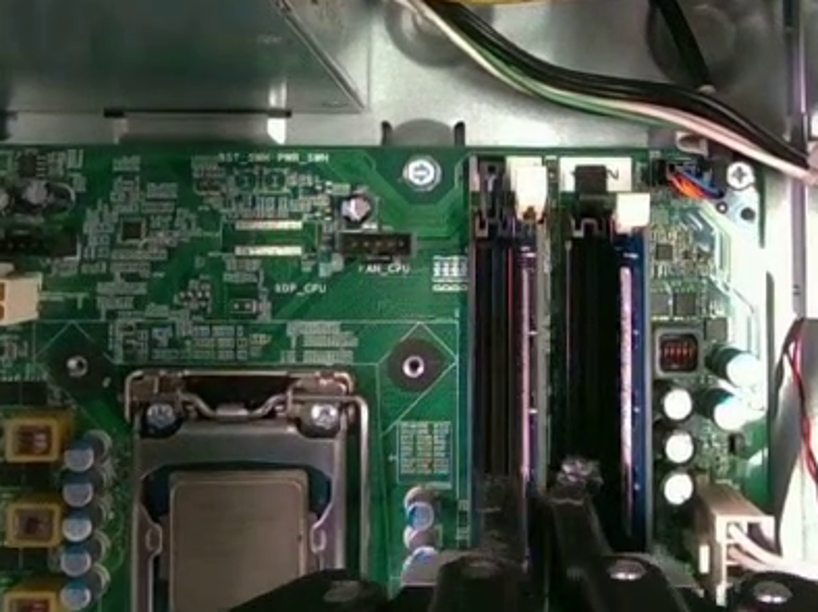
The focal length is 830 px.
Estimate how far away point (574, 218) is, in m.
0.175
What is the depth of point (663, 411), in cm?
17.6
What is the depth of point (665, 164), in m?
0.184
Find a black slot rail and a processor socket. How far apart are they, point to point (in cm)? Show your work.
Black slot rail: at (505, 349), depth ≈ 17.8 cm
Processor socket: at (233, 527), depth ≈ 17.6 cm
Offset in the image plane ≈ 7.0 cm
Depth offset = 17.8 - 17.6 = 0.2 cm
Straight-line distance = √(offset in the image plane² + depth offset²) = √(7.0² + 0.2²) = 7.0 cm
